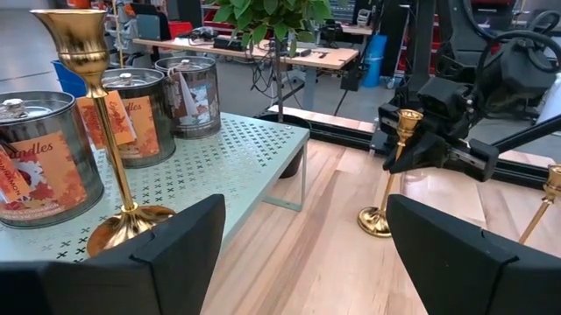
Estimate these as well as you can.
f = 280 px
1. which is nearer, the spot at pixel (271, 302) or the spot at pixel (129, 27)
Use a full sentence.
Of the spot at pixel (271, 302) and the spot at pixel (129, 27), the shallower in depth is the spot at pixel (271, 302).
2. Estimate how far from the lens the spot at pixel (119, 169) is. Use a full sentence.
The spot at pixel (119, 169) lies at roughly 191 mm from the camera.
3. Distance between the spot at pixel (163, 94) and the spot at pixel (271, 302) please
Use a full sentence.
A string stretched from the spot at pixel (163, 94) to the spot at pixel (271, 302) would measure 271 mm.
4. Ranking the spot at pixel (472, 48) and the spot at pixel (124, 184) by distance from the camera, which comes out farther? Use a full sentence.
Of the pair the spot at pixel (472, 48) and the spot at pixel (124, 184), the one farther out is the spot at pixel (472, 48).
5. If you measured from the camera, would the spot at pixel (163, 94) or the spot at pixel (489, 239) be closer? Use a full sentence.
Of the two, the spot at pixel (163, 94) and the spot at pixel (489, 239), the one nearest the camera is the spot at pixel (489, 239).
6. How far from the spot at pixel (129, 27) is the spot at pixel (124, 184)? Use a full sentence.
A straight line from the spot at pixel (124, 184) to the spot at pixel (129, 27) would be 2754 mm long.
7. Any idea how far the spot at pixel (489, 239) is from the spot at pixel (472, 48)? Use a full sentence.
A straight line from the spot at pixel (489, 239) to the spot at pixel (472, 48) would be 487 mm long.
